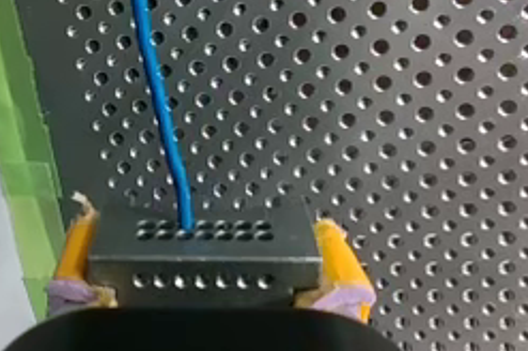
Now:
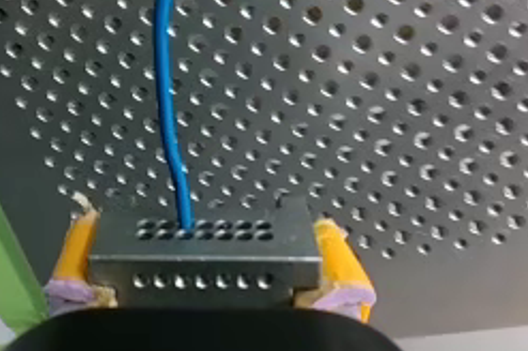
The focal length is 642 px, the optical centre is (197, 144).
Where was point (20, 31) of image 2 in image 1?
[131, 151]
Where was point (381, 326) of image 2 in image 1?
out of view
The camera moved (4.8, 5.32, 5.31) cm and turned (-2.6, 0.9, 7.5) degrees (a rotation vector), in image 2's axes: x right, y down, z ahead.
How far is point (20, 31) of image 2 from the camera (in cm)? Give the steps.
In image 1: (131, 151)
Lens distortion: small
Without the rotation = (131, 151) rotated by (2.6, -0.9, -7.5) degrees = (120, 131)
Parallax in x = 120 - 20 = 100 px
Pixels from centre = 120 - 197 = -77 px
Depth = (focal length * move right - pixels from centre * move ahead) / parallax = (642 * 4.8 - (-77) * 5.31) / 100 = (3081.6 - (-408.87)) / 100 = 3490.47 / 100 = 34.9 cm
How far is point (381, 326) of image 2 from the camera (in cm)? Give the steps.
In image 1: out of view, so can't triangulate
Depth ~ 40.6 cm
